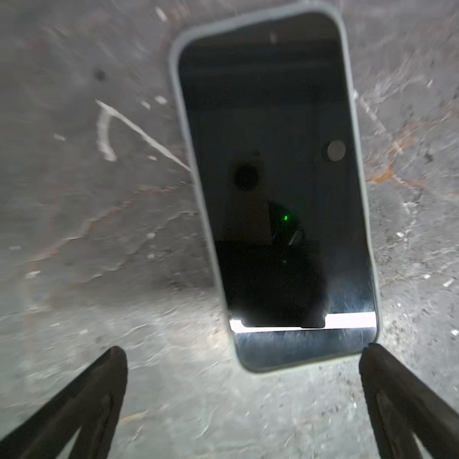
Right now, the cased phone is 7 centimetres from the gripper tips.
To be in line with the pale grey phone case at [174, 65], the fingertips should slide 3 centimetres to the left.
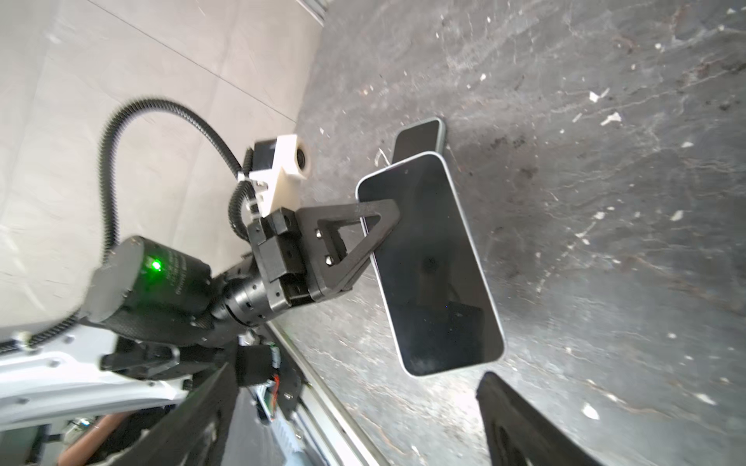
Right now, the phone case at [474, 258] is 13 centimetres from the gripper tips.
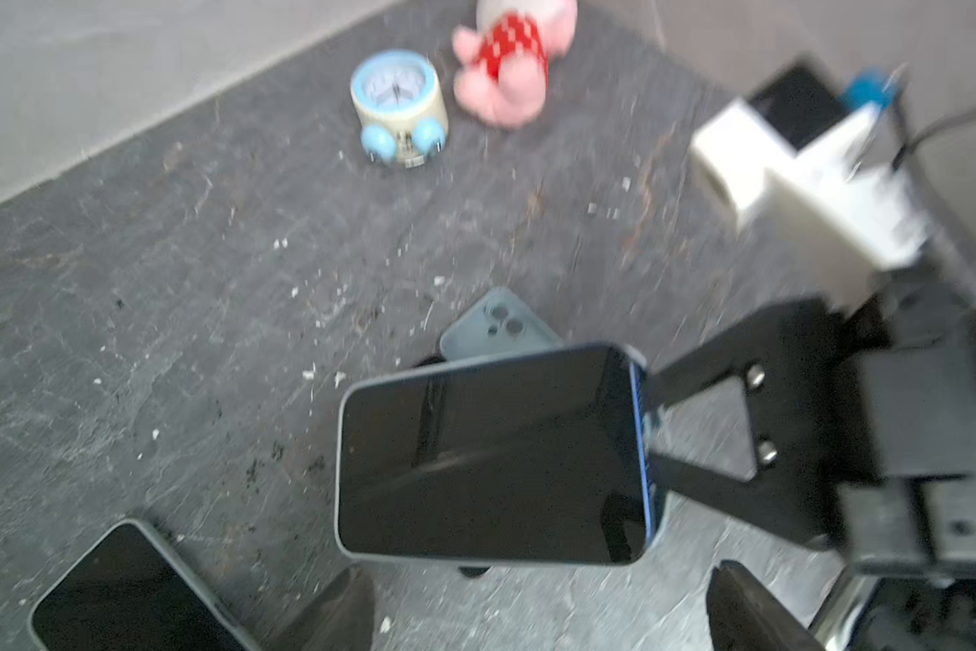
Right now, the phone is 8 centimetres from the gripper tips.
